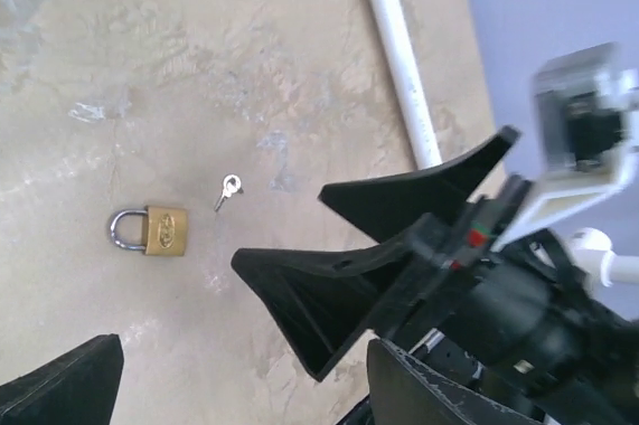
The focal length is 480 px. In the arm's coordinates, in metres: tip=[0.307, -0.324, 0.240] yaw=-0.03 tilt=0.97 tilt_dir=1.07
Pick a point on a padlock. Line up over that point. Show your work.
Padlock: pixel (167, 219)
Spot straight below the gripper: (71, 296)
Error right in the image ≈ 0.065 m
Error up in the image ≈ 0.057 m
Image right, in the arm's axes = (cos(yaw), sin(yaw)) = (cos(-0.03), sin(-0.03)) = (1.000, -0.030)
Image up, in the arm's axes = (-sin(yaw), cos(yaw)) = (0.030, 1.000)
Move = error right · image right + error up · image up = 0.065 · (1.000, -0.030) + 0.057 · (0.030, 1.000) = (0.067, 0.055) m
New position = tip + move = (0.307, -0.324) + (0.067, 0.055) = (0.374, -0.269) m
Distance to move = √(0.067² + 0.055²) = 0.087 m
Already lined up (within 0.02 m)? 0.087 ≥ 0.02, so no
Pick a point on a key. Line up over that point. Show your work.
Key: pixel (232, 182)
Spot straight below the gripper: (71, 296)
Error right in the image ≈ 0.127 m
Error up in the image ≈ 0.092 m
Image right, in the arm's axes = (cos(yaw), sin(yaw)) = (cos(-0.03), sin(-0.03)) = (1.000, -0.030)
Image up, in the arm's axes = (-sin(yaw), cos(yaw)) = (0.030, 1.000)
Move = error right · image right + error up · image up = 0.127 · (1.000, -0.030) + 0.092 · (0.030, 1.000) = (0.130, 0.088) m
New position = tip + move = (0.307, -0.324) + (0.130, 0.088) = (0.437, -0.236) m
Distance to move = √(0.130² + 0.088²) = 0.157 m
Already lined up (within 0.02 m)? 0.157 ≥ 0.02, so no
